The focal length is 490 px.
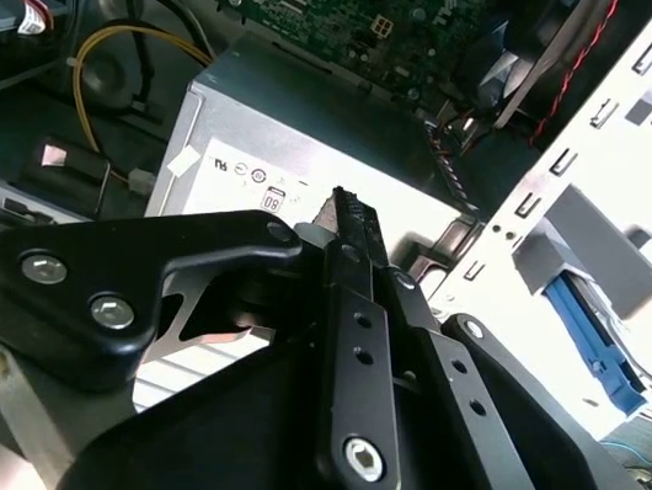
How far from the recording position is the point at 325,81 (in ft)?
1.05

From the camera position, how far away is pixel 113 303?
0.239 ft

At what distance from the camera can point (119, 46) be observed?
12.87 inches

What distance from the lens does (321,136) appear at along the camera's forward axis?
0.21 metres

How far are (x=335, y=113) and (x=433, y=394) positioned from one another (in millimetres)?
199

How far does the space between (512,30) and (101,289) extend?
22.0 cm

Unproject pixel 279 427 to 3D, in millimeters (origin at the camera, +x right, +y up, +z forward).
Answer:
(-7, -27, 70)

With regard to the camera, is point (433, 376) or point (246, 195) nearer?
point (433, 376)

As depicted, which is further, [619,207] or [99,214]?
[619,207]

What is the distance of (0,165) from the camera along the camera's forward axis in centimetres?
22.7

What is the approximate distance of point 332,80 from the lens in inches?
13.02

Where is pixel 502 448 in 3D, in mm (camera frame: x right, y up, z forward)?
(27, -31, 73)

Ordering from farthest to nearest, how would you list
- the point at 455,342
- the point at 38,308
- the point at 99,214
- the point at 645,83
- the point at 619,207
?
the point at 619,207
the point at 99,214
the point at 645,83
the point at 455,342
the point at 38,308

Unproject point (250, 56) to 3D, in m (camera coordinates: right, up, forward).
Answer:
(-0.043, 0.107, 0.275)

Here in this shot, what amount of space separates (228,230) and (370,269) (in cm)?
3.6

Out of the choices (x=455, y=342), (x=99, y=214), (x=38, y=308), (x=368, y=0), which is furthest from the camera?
(x=368, y=0)

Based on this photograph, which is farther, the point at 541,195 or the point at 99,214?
the point at 99,214

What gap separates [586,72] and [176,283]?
0.568ft

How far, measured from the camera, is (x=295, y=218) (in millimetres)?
226

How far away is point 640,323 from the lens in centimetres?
27.2

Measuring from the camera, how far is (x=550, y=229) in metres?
0.40

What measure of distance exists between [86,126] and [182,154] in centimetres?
11.2

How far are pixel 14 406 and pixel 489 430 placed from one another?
0.237 ft
